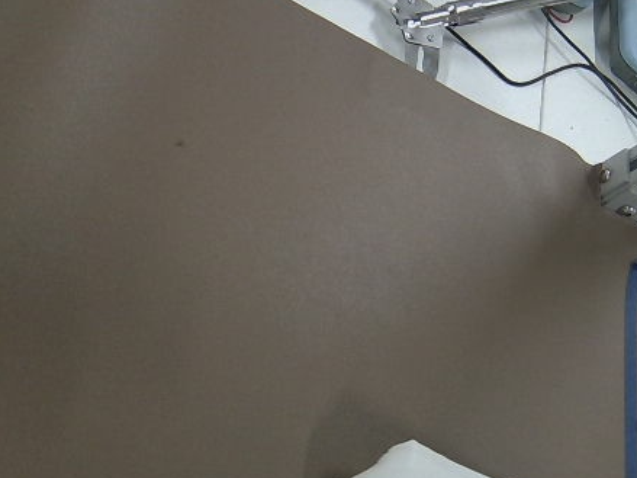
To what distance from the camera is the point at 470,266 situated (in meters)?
0.357

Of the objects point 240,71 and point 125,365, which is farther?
point 240,71

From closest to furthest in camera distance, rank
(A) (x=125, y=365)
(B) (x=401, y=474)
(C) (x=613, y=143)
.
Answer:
(A) (x=125, y=365), (B) (x=401, y=474), (C) (x=613, y=143)

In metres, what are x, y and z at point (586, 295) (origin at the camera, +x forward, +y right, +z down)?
(0.387, 0.156, 0.033)

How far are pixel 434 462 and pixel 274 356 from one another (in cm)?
8.7

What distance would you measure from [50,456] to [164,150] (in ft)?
0.449

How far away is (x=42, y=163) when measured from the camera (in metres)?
0.279

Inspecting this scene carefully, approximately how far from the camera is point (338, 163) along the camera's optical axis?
346 millimetres

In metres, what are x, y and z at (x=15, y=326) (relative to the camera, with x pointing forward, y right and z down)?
(0.250, -0.111, 0.032)

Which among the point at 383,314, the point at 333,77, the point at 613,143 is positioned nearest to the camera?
the point at 383,314

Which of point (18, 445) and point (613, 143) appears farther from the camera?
point (613, 143)

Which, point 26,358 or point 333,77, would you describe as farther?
point 333,77

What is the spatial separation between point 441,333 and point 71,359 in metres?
0.172

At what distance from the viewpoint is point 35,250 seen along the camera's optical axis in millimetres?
264

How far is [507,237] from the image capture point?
378 mm

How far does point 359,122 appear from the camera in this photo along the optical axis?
36.3 cm

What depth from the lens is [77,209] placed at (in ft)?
0.911

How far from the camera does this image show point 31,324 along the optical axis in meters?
0.252

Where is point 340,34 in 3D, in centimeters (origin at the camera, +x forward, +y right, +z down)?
(38.4, 1.2, -11.5)

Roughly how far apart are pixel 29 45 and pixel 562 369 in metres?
0.303

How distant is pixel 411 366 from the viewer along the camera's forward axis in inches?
12.45

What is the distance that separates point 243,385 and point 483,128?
0.728 feet

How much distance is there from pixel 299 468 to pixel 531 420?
0.429 ft
